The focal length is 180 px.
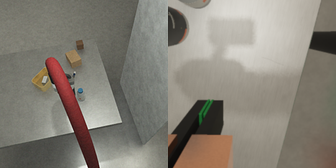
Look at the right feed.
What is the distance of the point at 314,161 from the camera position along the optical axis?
1.305 m

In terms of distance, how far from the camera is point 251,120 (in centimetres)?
35.6

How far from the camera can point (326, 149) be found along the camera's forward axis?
1.286m

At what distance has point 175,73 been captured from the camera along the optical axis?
32.2cm

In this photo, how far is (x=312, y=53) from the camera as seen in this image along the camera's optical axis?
3.607ft

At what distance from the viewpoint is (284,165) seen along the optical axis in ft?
4.257

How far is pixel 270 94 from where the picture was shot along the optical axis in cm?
34.4

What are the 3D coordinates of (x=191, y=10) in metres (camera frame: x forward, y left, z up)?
(0.295, 0.100, 0.121)

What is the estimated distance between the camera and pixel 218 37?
1.016 feet

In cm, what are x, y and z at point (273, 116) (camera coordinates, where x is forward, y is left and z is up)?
(35.6, -4.1, -6.2)

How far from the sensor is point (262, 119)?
0.357 metres

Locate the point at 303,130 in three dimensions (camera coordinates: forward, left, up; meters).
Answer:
(1.237, -0.340, -0.306)
